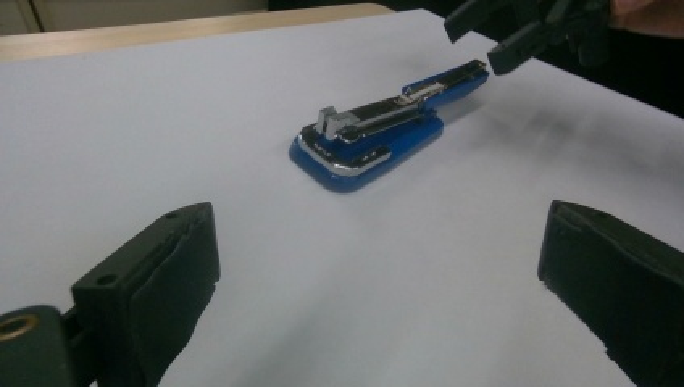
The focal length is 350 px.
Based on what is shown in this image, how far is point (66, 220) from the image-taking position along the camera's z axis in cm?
17.1

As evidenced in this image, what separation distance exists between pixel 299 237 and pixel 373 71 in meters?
0.24

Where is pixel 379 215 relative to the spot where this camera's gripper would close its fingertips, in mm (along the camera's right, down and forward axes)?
(14, 6, 103)

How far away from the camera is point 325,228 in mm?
200

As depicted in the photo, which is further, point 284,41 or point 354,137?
point 284,41

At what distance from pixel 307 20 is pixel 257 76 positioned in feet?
0.62

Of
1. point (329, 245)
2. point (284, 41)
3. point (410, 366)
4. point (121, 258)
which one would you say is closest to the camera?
point (121, 258)

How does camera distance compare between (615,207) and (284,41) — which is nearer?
(615,207)

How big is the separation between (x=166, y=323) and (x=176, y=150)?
0.17 metres

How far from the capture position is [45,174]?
0.19m

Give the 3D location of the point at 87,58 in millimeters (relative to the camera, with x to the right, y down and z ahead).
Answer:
(-202, -107, 275)

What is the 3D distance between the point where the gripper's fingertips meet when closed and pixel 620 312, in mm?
66

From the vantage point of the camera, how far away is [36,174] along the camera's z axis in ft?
0.61

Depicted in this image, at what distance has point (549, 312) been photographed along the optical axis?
188 mm

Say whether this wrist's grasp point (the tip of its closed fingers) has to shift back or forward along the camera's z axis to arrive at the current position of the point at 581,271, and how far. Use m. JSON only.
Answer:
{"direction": "back", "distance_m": 0.034}

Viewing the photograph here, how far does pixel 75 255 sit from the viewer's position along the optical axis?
15.9 centimetres

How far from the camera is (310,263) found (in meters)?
0.18

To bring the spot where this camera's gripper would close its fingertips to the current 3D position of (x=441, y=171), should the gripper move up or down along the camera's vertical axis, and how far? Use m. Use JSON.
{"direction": "up", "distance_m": 0.024}

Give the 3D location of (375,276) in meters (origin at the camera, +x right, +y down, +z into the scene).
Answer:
(0.017, 0.043, 0.183)

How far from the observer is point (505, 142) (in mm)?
313

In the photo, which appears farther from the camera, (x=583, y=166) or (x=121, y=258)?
(x=583, y=166)

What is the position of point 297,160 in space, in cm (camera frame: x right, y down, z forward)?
(-3.0, -2.2, 23.3)

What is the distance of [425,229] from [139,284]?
176mm

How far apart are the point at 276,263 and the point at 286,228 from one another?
0.079ft

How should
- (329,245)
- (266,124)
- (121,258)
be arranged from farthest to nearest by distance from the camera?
(266,124), (329,245), (121,258)

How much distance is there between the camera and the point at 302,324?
15.7cm

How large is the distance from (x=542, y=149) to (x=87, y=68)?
1.267 ft
